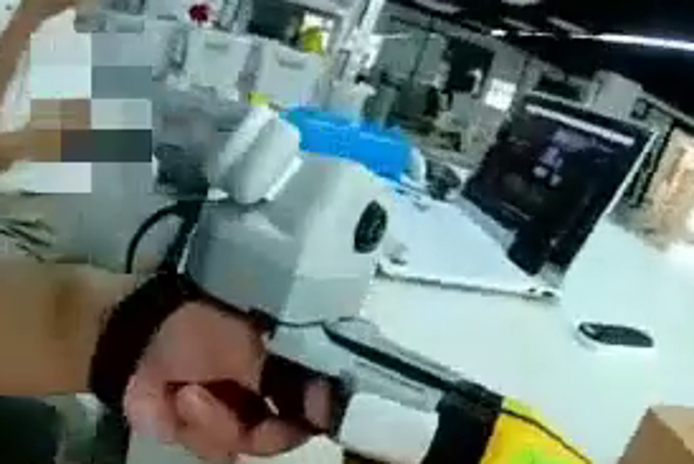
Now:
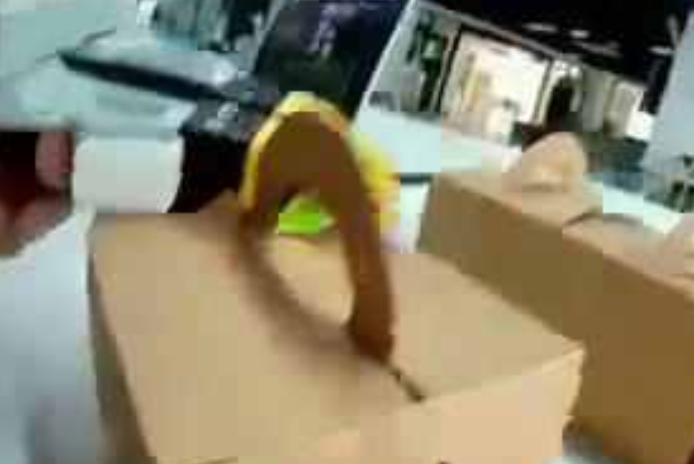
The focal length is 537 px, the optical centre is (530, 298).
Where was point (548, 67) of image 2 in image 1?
out of view
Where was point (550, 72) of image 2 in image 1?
out of view
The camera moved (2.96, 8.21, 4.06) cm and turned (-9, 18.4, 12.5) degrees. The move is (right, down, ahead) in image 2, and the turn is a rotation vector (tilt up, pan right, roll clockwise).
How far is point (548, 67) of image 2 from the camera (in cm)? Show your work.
Same point in image 1: out of view, so can't triangulate
Depth by eye: about 512.9 cm
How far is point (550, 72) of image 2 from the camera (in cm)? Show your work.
Same point in image 1: out of view, so can't triangulate
Depth by eye: about 515.1 cm
